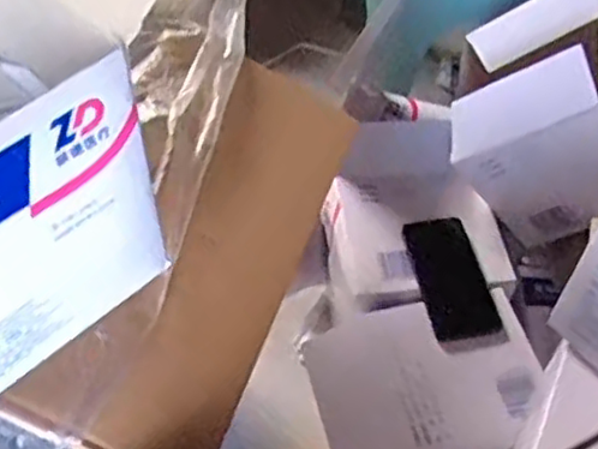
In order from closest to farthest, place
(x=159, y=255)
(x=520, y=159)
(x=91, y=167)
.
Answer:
1. (x=91, y=167)
2. (x=159, y=255)
3. (x=520, y=159)

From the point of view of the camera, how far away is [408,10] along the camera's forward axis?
144.8 cm

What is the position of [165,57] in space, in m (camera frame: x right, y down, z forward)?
(-0.119, -0.148, 0.713)

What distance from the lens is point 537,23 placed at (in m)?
1.098

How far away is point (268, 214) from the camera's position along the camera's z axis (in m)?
0.697

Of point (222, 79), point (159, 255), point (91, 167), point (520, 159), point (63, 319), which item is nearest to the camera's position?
point (91, 167)

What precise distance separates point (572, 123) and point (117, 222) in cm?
59.7

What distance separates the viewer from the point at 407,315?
91.4 cm

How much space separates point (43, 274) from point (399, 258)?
1.855ft

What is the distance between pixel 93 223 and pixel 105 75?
91 mm

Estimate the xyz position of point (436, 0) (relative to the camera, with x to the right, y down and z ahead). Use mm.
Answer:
(239, -389, 1392)

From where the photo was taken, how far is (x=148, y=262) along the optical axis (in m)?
0.533

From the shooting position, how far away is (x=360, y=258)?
971mm

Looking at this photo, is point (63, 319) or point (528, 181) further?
point (528, 181)

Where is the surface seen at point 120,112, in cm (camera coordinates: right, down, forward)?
(-9.7, -6.1, 43.8)

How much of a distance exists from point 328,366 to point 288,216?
0.820 feet

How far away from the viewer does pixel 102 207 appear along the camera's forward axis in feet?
1.530

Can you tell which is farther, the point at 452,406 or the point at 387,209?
the point at 387,209

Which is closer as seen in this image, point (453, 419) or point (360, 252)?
point (453, 419)

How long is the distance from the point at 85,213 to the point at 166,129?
204 mm

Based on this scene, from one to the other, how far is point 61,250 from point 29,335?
0.058 meters

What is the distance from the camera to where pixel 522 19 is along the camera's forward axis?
1102 millimetres

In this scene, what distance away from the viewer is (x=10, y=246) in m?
0.431
